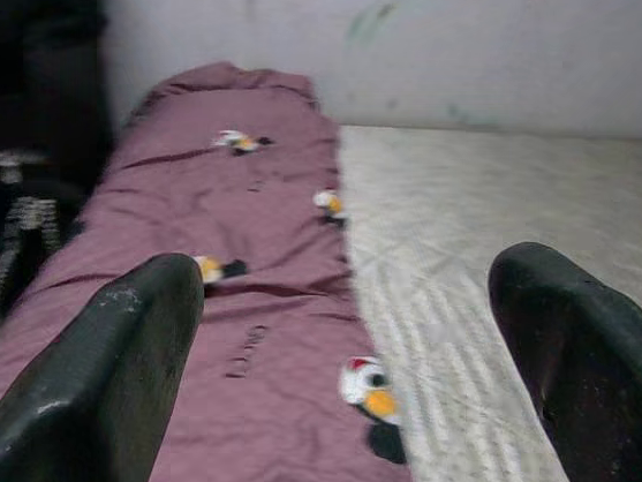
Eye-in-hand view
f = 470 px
> The point at (x=350, y=141) or the point at (x=9, y=356), farther from camera?
point at (x=350, y=141)
> what is distance between the point at (x=497, y=381) and the point at (x=531, y=447)
[meters] Leave out the unit.
0.091
> Tell me if the point at (x=432, y=450) is nearer to the camera than 0.6 metres. True or false?
True
> how far away is the point at (x=531, y=447) from the camera in this shot
[meters] Leave out the unit.
0.500
> Does the gap between the lens and the point at (x=497, y=381) exceed 1 metre? True or false?
False
> Do you think the point at (x=385, y=27) or the point at (x=359, y=174) is closer to the camera?
point at (x=359, y=174)
> How far does the point at (x=432, y=450) sit from the point at (x=359, y=174) (meters)? Leave out the unit.
0.681
